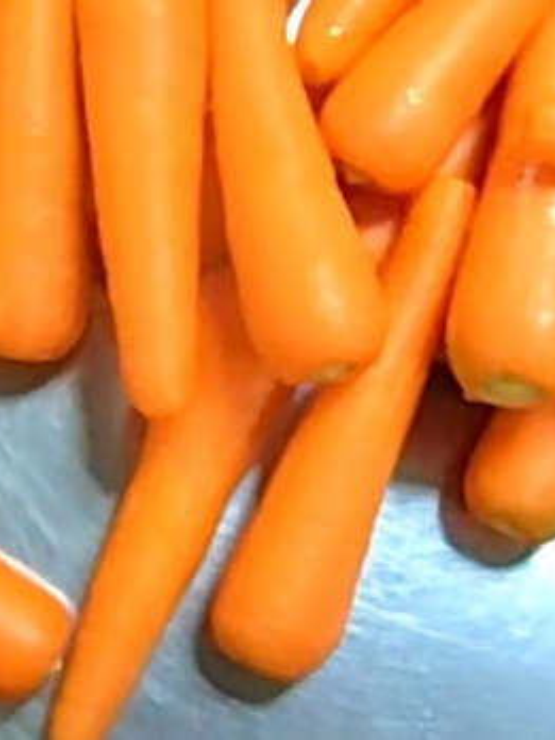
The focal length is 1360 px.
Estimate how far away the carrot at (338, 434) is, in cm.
48.6
